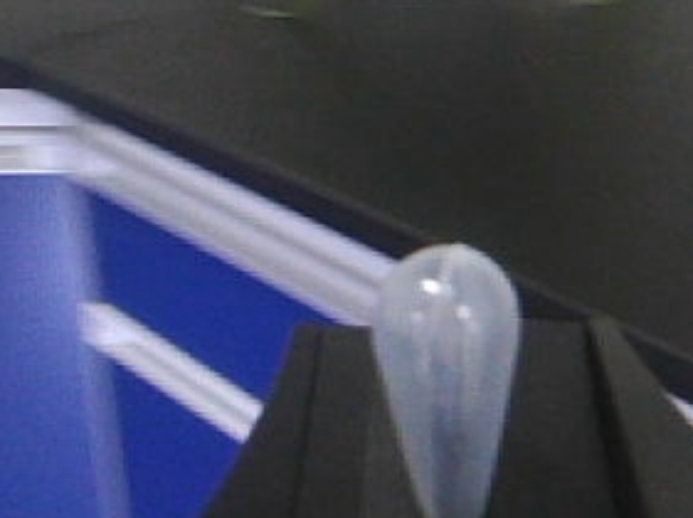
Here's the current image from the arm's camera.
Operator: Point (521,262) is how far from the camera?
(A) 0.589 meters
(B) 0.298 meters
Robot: A
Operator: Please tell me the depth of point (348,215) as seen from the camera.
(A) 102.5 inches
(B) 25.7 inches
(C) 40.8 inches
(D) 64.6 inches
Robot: B
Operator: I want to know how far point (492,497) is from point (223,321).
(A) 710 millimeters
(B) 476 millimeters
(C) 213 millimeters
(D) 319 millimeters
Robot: A
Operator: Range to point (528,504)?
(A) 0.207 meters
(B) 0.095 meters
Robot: B
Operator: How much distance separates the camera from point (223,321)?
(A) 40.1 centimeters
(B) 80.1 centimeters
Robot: B
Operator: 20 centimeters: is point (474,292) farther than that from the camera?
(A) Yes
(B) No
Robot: B
